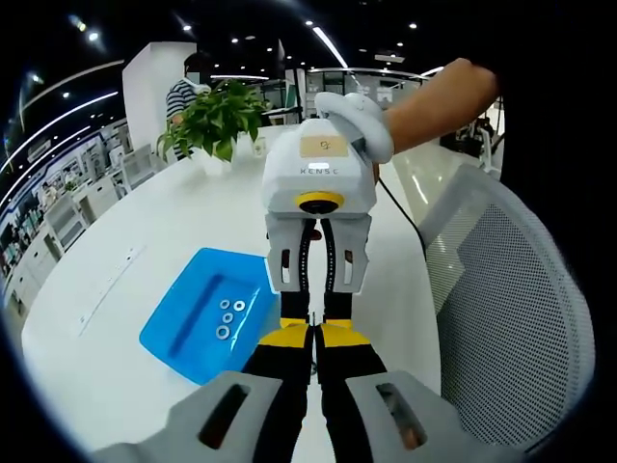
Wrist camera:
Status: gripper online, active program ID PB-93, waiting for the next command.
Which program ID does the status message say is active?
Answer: PB-93
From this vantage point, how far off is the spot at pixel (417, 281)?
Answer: About 0.263 m.
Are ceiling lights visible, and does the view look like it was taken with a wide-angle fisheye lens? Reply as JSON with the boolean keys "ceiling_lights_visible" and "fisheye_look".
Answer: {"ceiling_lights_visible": true, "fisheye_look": true}
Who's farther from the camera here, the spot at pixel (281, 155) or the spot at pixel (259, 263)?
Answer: The spot at pixel (259, 263).
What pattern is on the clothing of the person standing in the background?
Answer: Horizontal stripes
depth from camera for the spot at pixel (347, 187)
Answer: About 0.102 m.
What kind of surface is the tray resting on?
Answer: A white tabletop
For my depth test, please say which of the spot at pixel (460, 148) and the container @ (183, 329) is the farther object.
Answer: The spot at pixel (460, 148).
